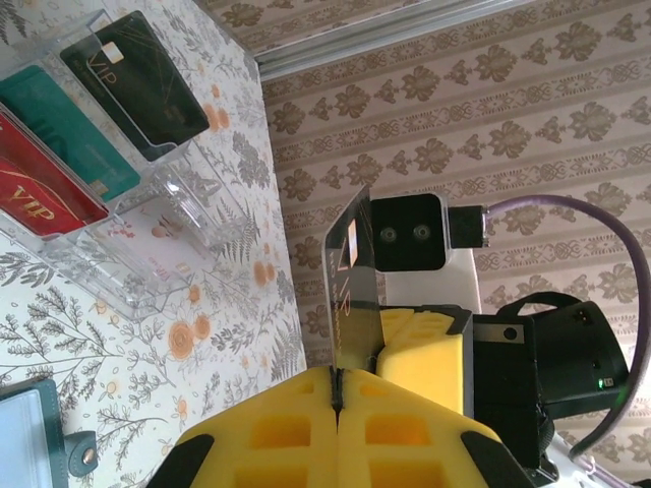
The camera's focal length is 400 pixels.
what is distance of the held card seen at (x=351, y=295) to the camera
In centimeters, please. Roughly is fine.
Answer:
10 centimeters
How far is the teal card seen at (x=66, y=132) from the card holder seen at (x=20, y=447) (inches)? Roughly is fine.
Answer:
8 inches
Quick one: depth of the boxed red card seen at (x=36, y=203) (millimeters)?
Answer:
255 millimeters
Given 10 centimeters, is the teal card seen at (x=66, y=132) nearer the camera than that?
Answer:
no
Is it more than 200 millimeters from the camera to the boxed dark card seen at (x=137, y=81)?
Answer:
yes
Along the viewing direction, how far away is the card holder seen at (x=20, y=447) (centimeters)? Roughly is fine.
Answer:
24 centimeters
